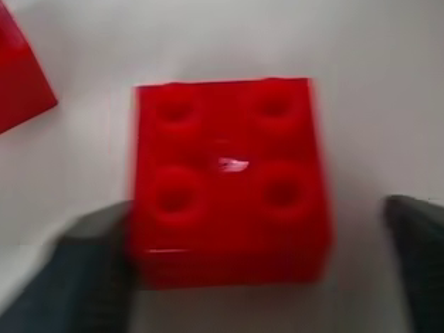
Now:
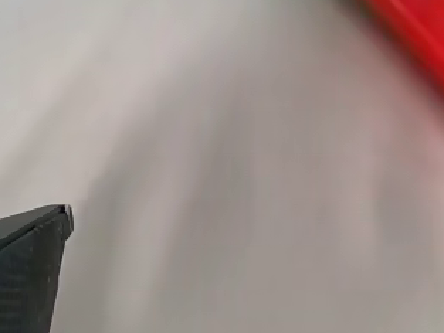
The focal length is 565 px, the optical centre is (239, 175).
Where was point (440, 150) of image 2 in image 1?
out of view
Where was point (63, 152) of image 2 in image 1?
[61, 152]
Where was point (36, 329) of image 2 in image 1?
on the gripper
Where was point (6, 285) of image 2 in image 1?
on the gripper
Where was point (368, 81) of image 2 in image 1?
out of view
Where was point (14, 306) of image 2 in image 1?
on the gripper
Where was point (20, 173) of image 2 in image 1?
out of view
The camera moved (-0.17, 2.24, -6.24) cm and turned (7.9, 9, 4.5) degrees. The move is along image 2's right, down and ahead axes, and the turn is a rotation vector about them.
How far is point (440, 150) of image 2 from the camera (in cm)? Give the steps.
In image 1: out of view, so can't triangulate
Depth by eye: about 18.5 cm
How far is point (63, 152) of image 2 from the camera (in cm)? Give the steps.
In image 1: (61, 152)
Lens distortion: small
Without the rotation = (61, 152) rotated by (-7.9, -9, -4.5) degrees = (-42, 250)
Shift in x = -42 - 63 = -105 px
Pixels from centre = -42 - 239 = -281 px
Depth = (focal length * move right - pixels from centre * move ahead) / shift = (565 * (-0.17) - (-281) * (-6.24)) / (-105) = (-96.05 - 1753.44) / (-105) = -1849.49 / (-105) = 17.6 cm
